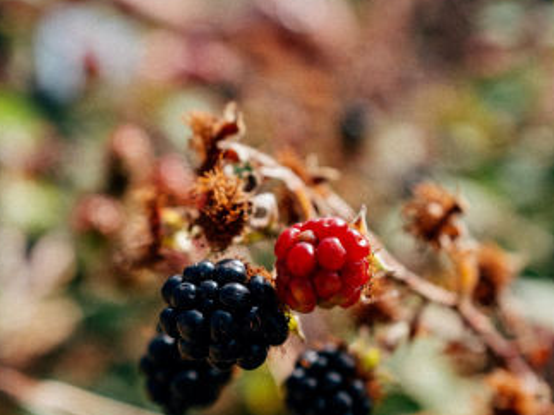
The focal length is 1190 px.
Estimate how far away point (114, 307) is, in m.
0.288
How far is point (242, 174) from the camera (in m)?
0.158
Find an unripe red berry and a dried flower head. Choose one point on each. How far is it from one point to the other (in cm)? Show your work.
Unripe red berry: pixel (321, 264), depth ≈ 14.4 cm
Dried flower head: pixel (222, 208), depth ≈ 15.5 cm
Gap across the image ≈ 1.4 cm
Depth gap = 15.5 − 14.4 = 1.1 cm
Distance = √(gap across the image² + depth gap²) = √(1.4² + 1.1²) = 1.8 cm
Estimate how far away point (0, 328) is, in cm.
29.1
